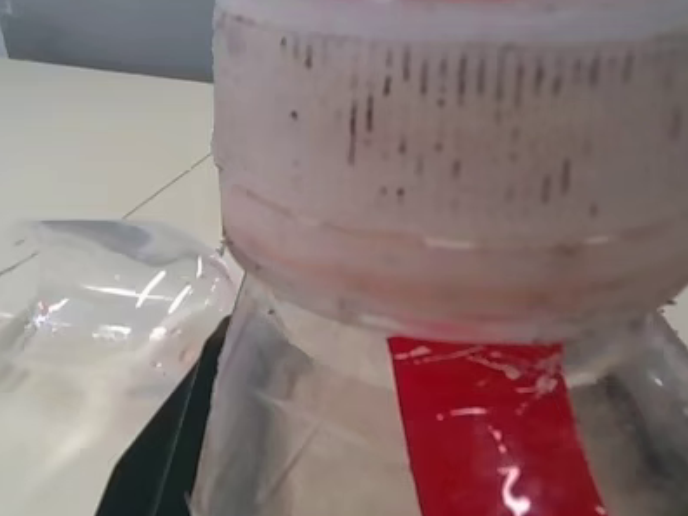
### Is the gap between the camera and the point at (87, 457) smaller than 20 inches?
yes

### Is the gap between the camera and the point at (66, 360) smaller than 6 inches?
no

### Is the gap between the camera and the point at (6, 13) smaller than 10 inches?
no

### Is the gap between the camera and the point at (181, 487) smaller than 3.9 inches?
yes

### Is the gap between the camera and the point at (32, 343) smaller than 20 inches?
yes

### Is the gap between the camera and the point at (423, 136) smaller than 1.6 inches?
no

